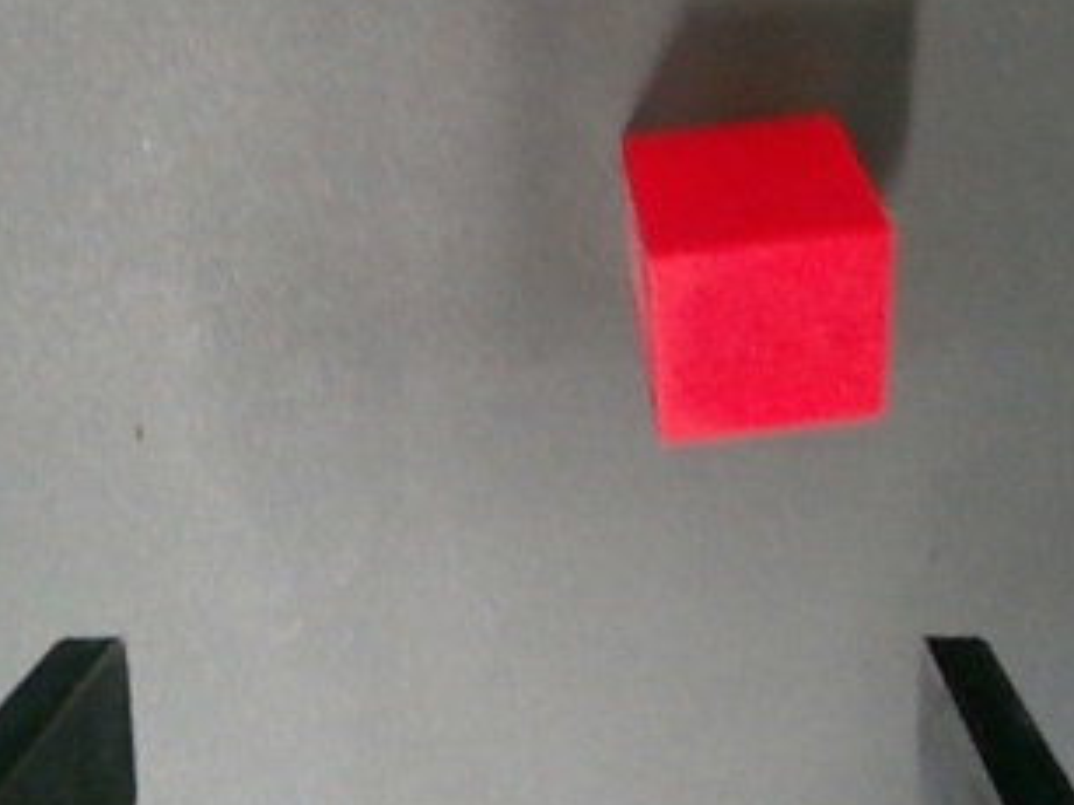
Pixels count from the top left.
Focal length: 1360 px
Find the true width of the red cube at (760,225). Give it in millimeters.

36 mm

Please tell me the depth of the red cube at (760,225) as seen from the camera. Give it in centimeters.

19.3 cm

